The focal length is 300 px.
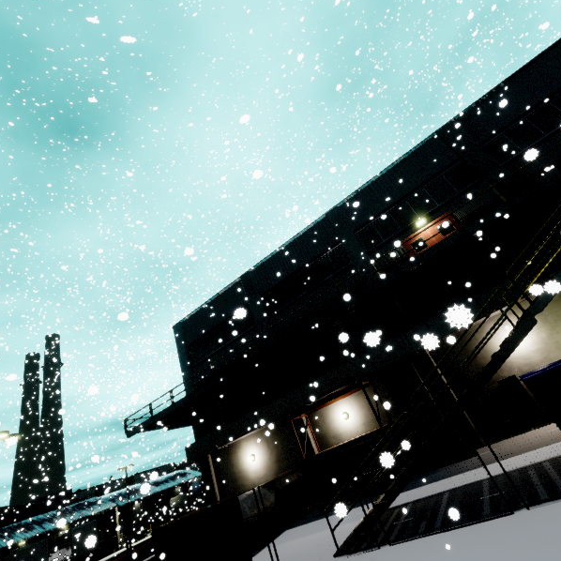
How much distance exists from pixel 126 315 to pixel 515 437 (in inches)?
610

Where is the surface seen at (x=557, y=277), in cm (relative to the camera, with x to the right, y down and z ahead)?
(667, -8, 707)

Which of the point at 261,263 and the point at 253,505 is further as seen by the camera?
the point at 261,263

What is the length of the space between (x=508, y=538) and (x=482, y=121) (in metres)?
18.8

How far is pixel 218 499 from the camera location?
64.0 feet

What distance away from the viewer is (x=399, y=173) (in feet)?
60.1

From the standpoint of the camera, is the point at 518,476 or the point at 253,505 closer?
the point at 518,476

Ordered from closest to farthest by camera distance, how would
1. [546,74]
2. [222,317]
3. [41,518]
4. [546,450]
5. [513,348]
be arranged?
1. [513,348]
2. [546,450]
3. [546,74]
4. [222,317]
5. [41,518]

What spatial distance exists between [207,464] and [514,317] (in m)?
20.3

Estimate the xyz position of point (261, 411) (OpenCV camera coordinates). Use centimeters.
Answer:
(-115, 783, 1799)

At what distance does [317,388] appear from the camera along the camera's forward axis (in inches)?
647

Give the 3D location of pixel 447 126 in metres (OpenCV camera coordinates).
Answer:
(9.66, -8.95, 17.19)

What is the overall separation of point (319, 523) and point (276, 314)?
11.5m

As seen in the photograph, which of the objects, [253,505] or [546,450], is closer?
[546,450]

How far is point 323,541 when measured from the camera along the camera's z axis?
32.4 feet

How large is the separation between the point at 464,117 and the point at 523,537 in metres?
19.3

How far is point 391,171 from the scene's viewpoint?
61.1ft

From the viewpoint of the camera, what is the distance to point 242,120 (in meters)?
4.44

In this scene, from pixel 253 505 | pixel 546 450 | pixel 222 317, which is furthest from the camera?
pixel 222 317

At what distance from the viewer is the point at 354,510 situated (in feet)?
39.0

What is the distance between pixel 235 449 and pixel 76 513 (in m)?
42.3

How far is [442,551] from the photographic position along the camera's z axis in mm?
5818

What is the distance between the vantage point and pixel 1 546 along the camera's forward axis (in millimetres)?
35972
